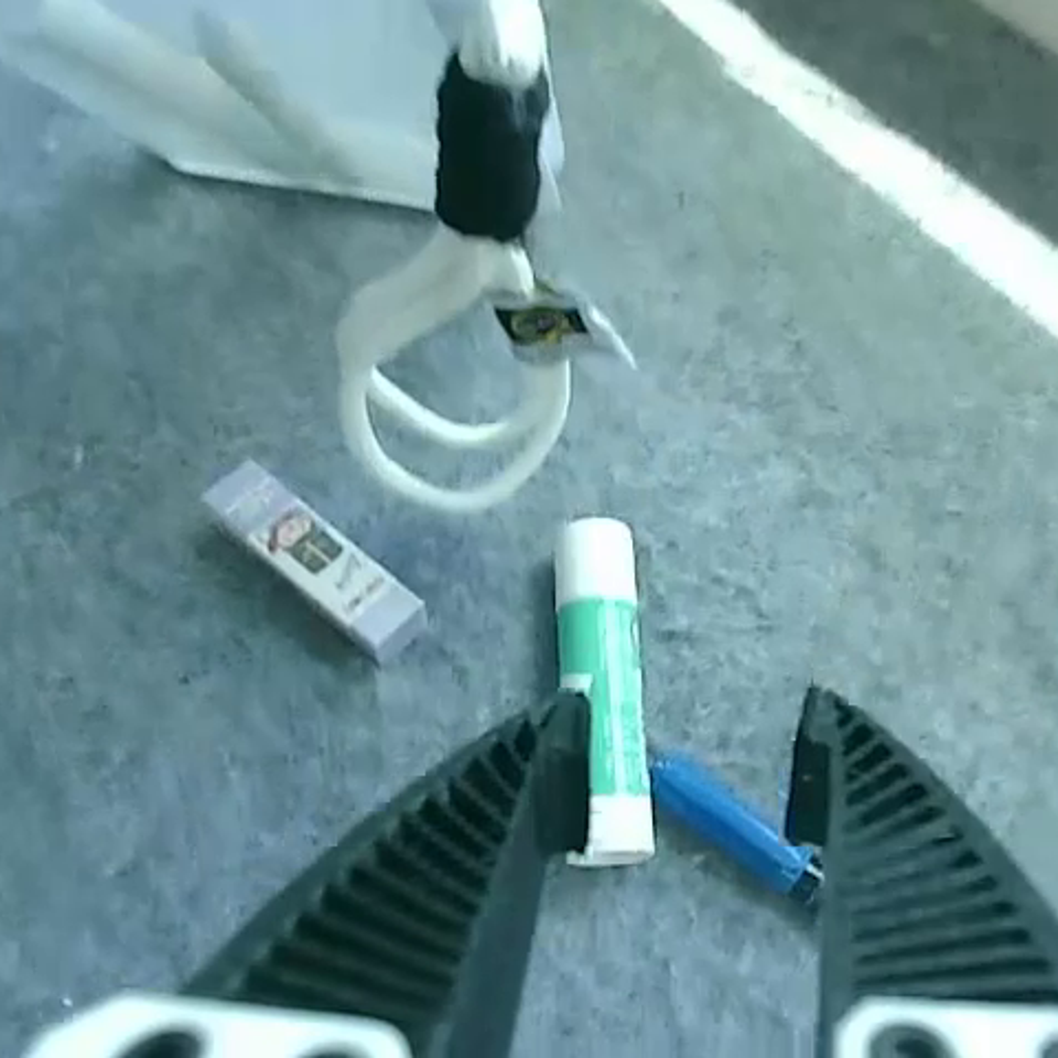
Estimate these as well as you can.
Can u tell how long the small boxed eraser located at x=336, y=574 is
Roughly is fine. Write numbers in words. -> sixty-one millimetres
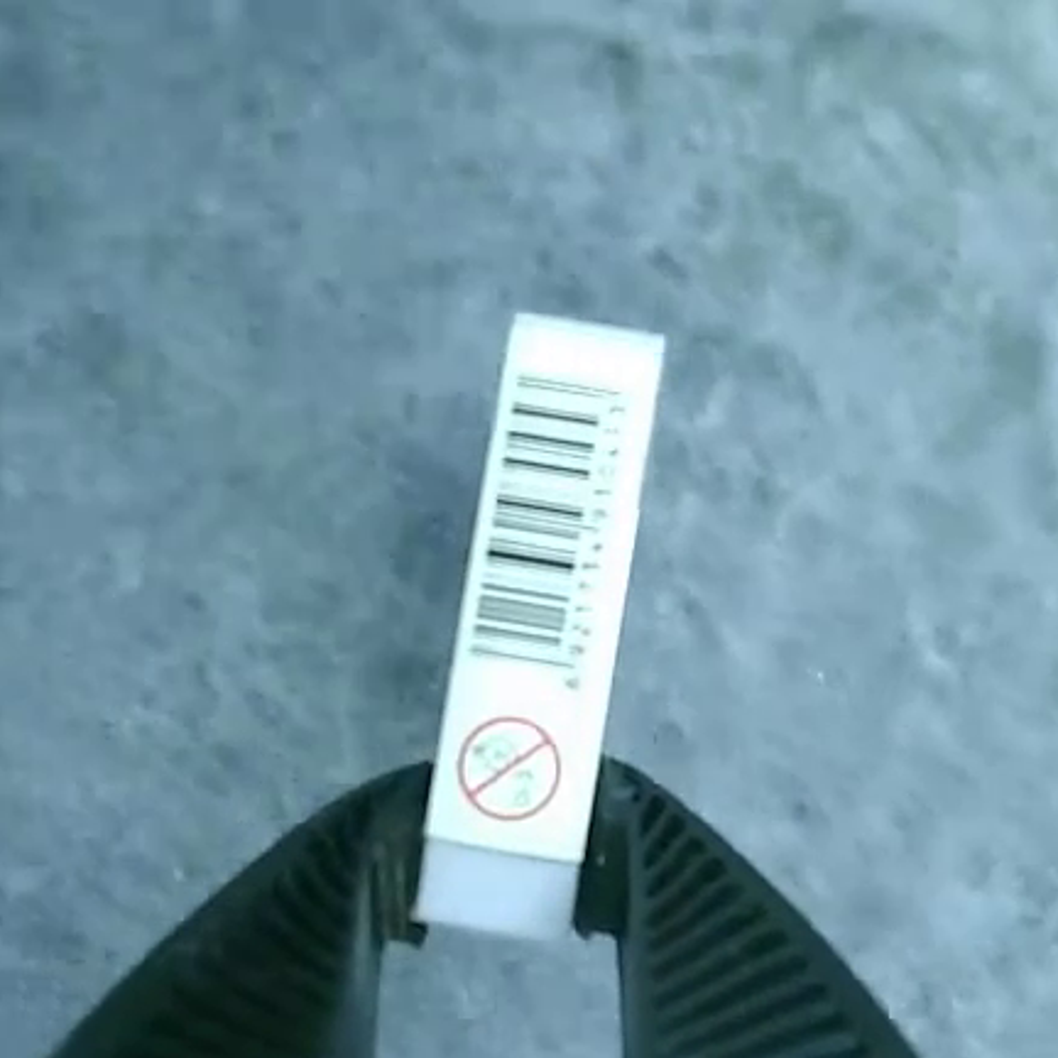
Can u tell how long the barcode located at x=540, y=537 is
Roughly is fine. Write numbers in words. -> twenty-nine millimetres
